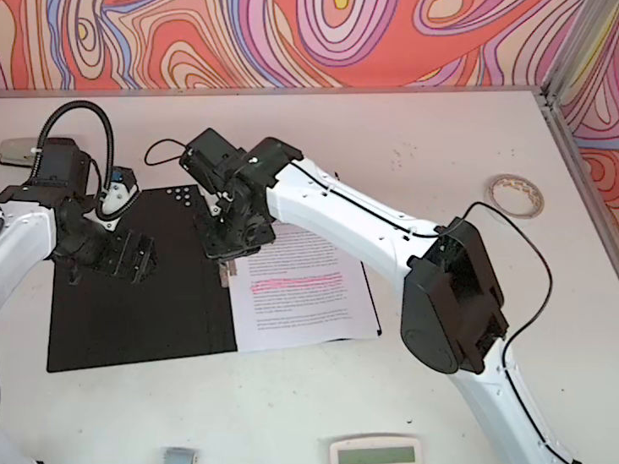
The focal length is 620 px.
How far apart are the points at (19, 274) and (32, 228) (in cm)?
4.8
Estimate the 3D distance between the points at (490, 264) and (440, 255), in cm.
4.7
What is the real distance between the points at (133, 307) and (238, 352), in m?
0.177
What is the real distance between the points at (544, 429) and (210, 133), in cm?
48.4
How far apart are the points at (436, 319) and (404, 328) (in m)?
0.057
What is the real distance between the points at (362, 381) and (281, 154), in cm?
39.6
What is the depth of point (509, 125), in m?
1.202
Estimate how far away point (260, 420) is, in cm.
84.2
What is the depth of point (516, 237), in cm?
60.0
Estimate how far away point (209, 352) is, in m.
0.901
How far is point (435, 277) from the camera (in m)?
0.548
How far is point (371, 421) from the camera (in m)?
0.843
